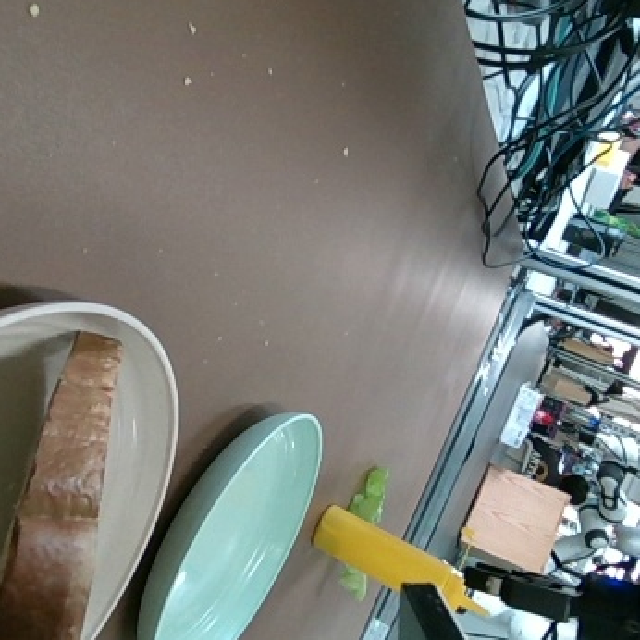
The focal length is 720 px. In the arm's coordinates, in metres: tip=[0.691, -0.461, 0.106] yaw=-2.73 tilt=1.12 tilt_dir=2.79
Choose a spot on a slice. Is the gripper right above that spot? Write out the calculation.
Slice: at (37, 615)
Where the gripper would land: (74, 525)
Error right in the image ≈ -0.023 m
Error up in the image ≈ 0.003 m
Image right, in the arm's axes = (cos(yaw), sin(yaw)) = (cos(-2.73), sin(-2.73)) = (-0.916, -0.400)
Image up, in the arm's axes = (-sin(yaw), cos(yaw)) = (0.400, -0.916)
Move = error right · image right + error up · image up = -0.023 · (-0.916, -0.400) + 0.003 · (0.400, -0.916) = (0.022, 0.006) m
New position = tip + move = (0.691, -0.461) + (0.022, 0.006) = (0.713, -0.455) m
Distance to move = √(0.022² + 0.006²) = 0.023 m
Lined up (within 0.02 m)? 0.023 ≥ 0.02, so no
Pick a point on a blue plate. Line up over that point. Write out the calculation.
Blue plate: at (235, 528)
Where the gripper would land: (74, 525)
Error right in the image ≈ 0.164 m
Error up in the image ≈ -0.287 m
Image right, in the arm's axes = (cos(yaw), sin(yaw)) = (cos(-2.73), sin(-2.73)) = (-0.916, -0.400)
Image up, in the arm's axes = (-sin(yaw), cos(yaw)) = (0.400, -0.916)
Move = error right · image right + error up · image up = 0.164 · (-0.916, -0.400) + (-0.287) · (0.400, -0.916) = (-0.265, 0.197) m
New position = tip + move = (0.691, -0.461) + (-0.265, 0.197) = (0.426, -0.264) m
Distance to move = √((-0.265)² + 0.197²) = 0.330 m
Lined up already (within 0.02 m)? 0.330 ≥ 0.02, so no
